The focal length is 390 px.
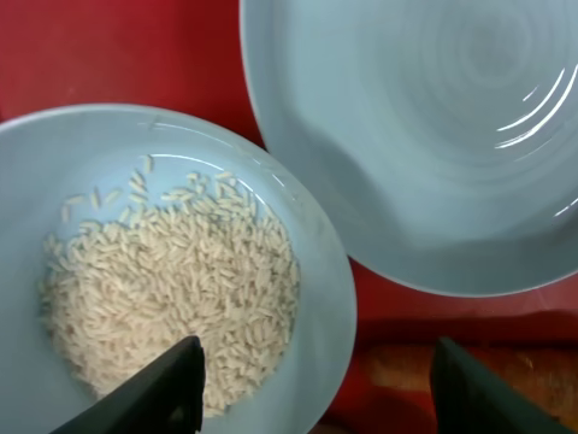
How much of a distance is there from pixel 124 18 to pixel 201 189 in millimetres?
59

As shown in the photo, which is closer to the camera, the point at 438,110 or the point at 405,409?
the point at 438,110

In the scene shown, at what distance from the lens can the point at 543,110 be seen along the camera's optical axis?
0.15 metres

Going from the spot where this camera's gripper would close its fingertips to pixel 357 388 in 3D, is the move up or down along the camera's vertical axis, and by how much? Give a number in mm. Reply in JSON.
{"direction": "down", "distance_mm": 45}

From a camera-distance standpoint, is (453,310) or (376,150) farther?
(453,310)

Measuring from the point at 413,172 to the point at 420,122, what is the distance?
1.9 centimetres

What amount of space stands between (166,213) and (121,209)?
16mm

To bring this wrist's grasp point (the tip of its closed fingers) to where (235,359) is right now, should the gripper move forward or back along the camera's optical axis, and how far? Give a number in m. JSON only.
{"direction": "forward", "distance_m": 0.044}

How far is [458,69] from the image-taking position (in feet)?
0.46

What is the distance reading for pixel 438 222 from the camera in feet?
0.51

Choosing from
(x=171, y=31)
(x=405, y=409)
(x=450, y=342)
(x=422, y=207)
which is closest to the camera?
(x=450, y=342)

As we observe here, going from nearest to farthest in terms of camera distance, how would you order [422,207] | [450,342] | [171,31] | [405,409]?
[450,342], [171,31], [422,207], [405,409]

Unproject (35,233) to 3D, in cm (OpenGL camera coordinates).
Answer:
(-8.4, -0.5, -13.6)

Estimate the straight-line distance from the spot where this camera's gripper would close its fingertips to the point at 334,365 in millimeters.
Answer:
24

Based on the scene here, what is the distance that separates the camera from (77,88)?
13.4cm

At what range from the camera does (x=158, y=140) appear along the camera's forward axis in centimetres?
12.8

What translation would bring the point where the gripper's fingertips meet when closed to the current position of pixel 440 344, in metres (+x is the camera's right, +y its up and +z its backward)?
(0.028, 0.005, 0.008)

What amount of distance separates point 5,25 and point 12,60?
1.0 centimetres

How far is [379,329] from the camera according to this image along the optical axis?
0.557 feet

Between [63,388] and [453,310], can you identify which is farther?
[453,310]

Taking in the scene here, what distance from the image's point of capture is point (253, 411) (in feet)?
0.44

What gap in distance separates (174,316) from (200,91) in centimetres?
7.8

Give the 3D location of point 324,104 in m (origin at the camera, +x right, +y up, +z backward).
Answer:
(0.013, 0.040, -0.138)

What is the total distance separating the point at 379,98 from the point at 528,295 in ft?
0.38

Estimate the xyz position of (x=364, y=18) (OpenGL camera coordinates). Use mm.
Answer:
(26, 68, -133)

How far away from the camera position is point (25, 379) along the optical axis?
128mm

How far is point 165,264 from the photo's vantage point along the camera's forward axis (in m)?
0.14
